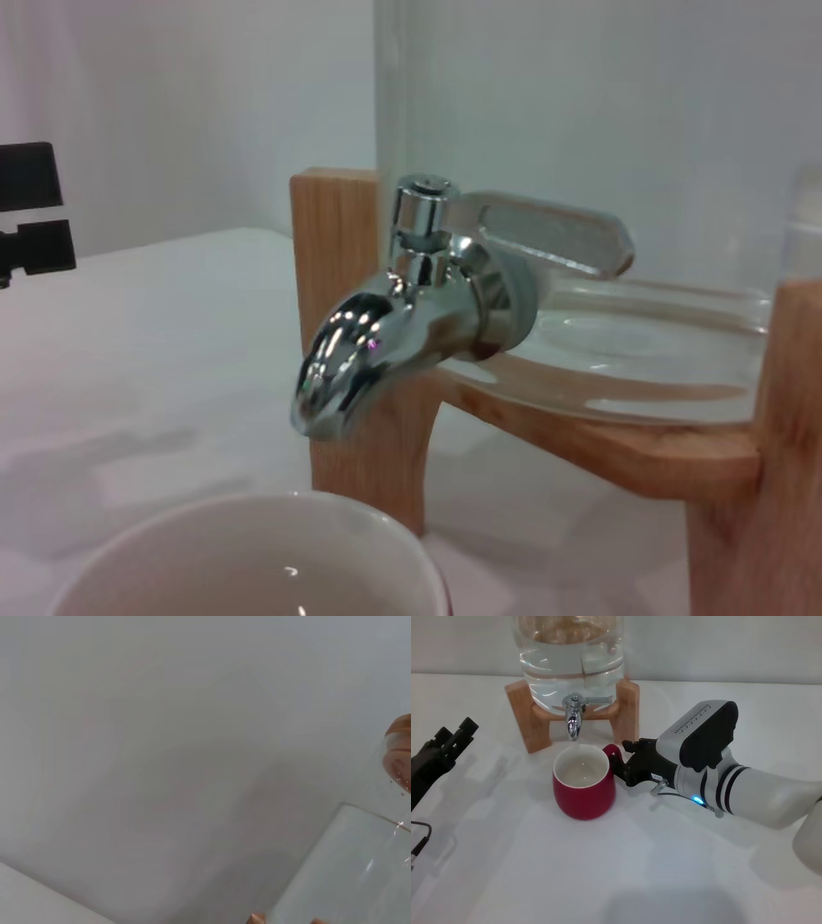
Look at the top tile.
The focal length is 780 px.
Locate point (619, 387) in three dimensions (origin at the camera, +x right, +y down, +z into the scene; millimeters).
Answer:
(50, 19, 197)

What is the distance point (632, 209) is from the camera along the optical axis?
0.179 metres

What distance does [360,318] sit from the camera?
167 mm

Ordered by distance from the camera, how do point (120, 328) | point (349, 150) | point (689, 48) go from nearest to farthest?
point (689, 48)
point (120, 328)
point (349, 150)

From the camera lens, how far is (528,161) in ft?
0.584

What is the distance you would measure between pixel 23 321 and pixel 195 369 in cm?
14.1

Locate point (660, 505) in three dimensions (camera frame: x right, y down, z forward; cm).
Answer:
(10.3, 8.3, 33.5)

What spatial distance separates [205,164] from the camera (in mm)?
728

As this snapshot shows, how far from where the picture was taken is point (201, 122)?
0.710 meters

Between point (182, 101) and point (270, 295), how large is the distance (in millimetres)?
273

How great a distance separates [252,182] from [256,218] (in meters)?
0.032

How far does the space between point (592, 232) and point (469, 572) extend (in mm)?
196

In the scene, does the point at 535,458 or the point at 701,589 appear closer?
the point at 701,589

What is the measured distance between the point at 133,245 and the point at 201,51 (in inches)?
11.47

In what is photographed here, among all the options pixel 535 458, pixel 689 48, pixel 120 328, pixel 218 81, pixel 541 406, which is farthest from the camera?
pixel 218 81

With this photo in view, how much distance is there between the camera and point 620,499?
0.337 metres

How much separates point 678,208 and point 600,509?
187 mm

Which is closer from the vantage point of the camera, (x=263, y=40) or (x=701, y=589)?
(x=701, y=589)

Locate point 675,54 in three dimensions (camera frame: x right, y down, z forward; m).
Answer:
(0.054, -0.055, 0.167)

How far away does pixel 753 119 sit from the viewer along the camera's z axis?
6.91 inches

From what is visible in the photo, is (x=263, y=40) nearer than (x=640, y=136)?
No

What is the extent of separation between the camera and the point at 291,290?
22.26 inches

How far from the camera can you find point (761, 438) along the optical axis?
0.590 ft
